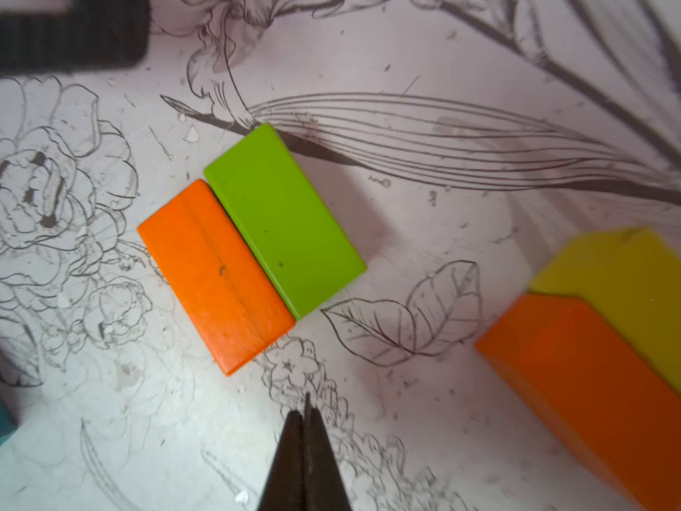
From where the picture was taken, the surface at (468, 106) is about fourteen centimetres away.
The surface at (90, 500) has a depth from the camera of thirteen centimetres.
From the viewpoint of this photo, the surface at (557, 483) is fourteen centimetres away.
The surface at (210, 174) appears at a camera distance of eleven centimetres.
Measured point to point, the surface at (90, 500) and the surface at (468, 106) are twenty-three centimetres apart.
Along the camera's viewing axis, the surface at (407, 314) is fourteen centimetres out.
